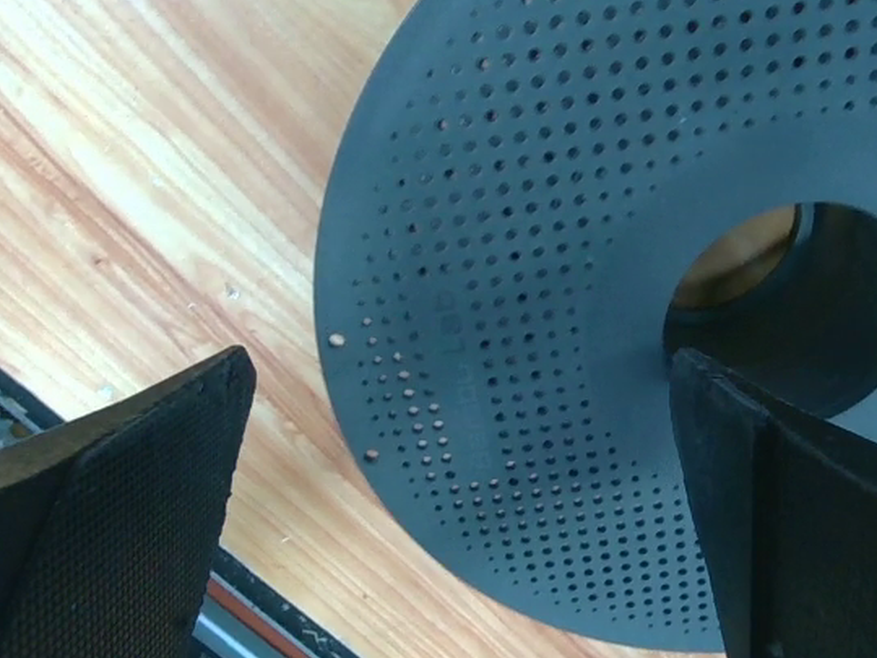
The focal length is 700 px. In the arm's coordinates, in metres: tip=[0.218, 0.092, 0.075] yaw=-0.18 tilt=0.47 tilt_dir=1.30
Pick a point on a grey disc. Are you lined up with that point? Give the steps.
Grey disc: at (686, 59)
Going straight down, the gripper lands at: (462, 365)
Offset right in the picture ≈ 0.041 m
Offset up in the picture ≈ 0.062 m
Picture right, in the arm's axes = (cos(yaw), sin(yaw)) = (cos(-0.18), sin(-0.18)) = (0.984, -0.179)
Picture up, in the arm's axes = (-sin(yaw), cos(yaw)) = (0.179, 0.984)
Move = offset right * picture right + offset up * picture up = 0.041 * (0.984, -0.179) + 0.062 * (0.179, 0.984) = (0.051, 0.054) m
New position = tip + move = (0.218, 0.092) + (0.051, 0.054) = (0.269, 0.146) m
Length of the move = sqrt(0.051^2 + 0.054^2) = 0.074 m
Lined up (within 0.02 m)? 0.074 >= 0.02, so no
